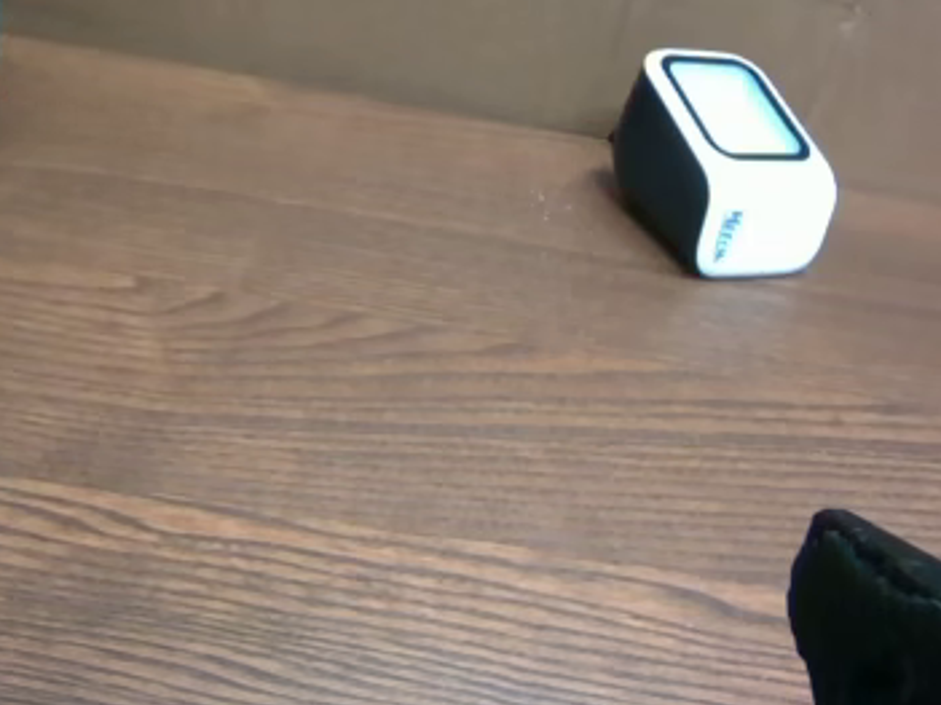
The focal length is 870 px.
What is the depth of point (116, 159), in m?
0.48
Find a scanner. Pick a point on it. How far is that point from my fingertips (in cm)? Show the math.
Where the fingertips would meet: at (350, 551), depth ≈ 9.5 cm
Scanner: at (725, 164), depth ≈ 46.1 cm
Ahead = object depth - fingertip depth = 46.1 - 9.5 = 36.6 cm
Right of the fingertips ≈ 19.5 cm
Down from the fingertips ≈ -7.6 cm
Total distance = √(ahead² + right² + down²) = √(36.6² + 19.5² + (-7.6)²) = 42.2 cm
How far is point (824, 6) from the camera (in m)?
0.57
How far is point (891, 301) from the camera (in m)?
0.50
